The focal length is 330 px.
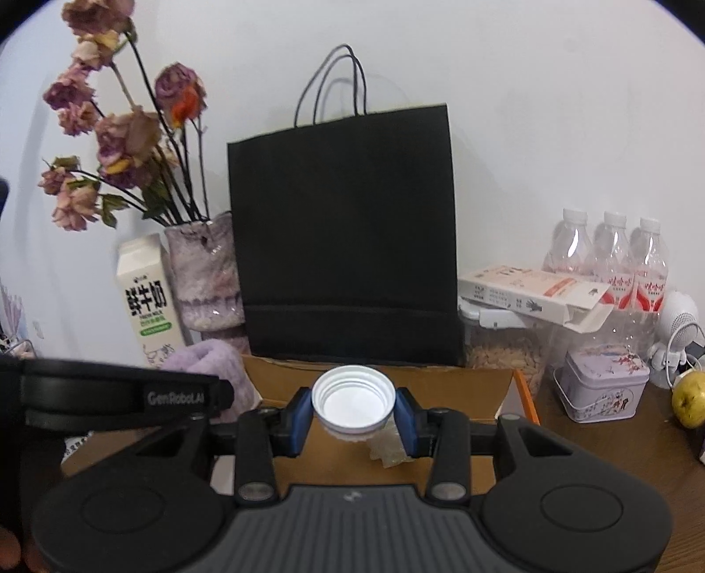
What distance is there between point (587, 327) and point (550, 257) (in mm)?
149

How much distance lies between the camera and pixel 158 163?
305 mm

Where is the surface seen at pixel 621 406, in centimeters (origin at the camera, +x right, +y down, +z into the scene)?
(31.0, 10.2, 27.4)

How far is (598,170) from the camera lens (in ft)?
0.980

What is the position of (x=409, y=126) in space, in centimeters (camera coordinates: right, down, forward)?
(5.0, -17.2, 25.5)

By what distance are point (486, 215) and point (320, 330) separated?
0.250 metres

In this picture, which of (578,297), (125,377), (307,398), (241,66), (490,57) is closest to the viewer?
(125,377)

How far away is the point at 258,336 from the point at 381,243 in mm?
195

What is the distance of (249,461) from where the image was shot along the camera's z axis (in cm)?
6.7

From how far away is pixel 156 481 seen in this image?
2.05 inches

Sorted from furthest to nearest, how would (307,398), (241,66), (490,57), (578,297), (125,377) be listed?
(241,66)
(490,57)
(578,297)
(307,398)
(125,377)

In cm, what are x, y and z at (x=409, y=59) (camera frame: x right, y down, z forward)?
(7.0, -32.6, 31.4)

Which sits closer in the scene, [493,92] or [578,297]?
[578,297]

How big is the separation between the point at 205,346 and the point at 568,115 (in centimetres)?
46.6

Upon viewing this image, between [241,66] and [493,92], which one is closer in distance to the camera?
[493,92]

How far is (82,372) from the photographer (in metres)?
0.063

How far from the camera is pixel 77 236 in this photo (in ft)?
2.012

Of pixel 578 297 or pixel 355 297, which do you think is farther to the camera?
pixel 355 297

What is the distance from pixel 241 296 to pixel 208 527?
0.367 meters

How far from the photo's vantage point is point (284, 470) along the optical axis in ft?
0.982

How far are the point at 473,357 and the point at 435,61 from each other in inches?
14.45

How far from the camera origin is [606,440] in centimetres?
26.0

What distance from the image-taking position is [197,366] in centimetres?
18.4
